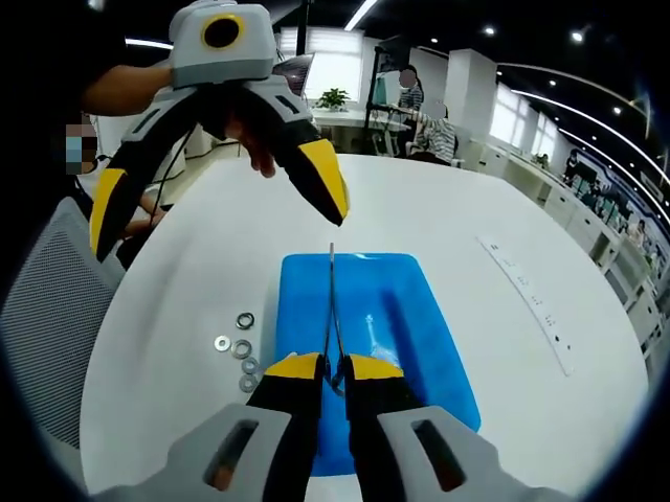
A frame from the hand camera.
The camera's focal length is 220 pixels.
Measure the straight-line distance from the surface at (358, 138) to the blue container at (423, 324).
2530 mm

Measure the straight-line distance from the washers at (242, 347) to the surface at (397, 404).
155 mm

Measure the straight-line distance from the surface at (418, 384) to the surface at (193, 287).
252 mm

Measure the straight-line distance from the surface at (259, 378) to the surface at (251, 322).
56 mm

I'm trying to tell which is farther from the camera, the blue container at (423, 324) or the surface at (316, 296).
the surface at (316, 296)

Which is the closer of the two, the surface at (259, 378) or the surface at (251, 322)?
the surface at (259, 378)

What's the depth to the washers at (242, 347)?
172 mm

